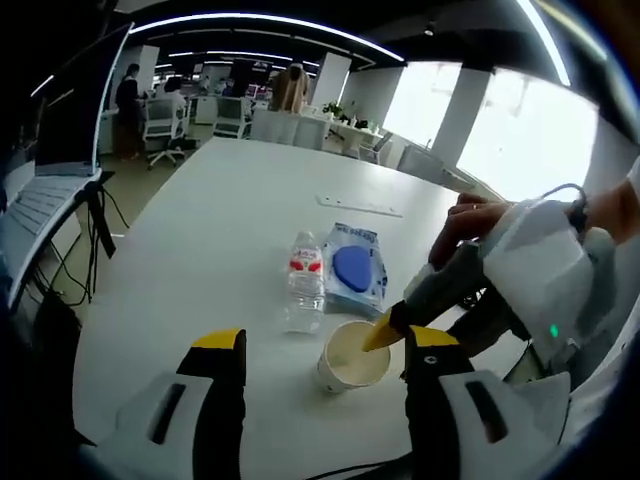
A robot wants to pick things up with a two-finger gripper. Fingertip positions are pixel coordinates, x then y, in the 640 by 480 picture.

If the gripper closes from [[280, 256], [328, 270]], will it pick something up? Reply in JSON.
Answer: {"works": true}

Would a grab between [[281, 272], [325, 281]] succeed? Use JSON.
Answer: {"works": true}

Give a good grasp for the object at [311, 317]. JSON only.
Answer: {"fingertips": [[280, 270], [326, 276]]}

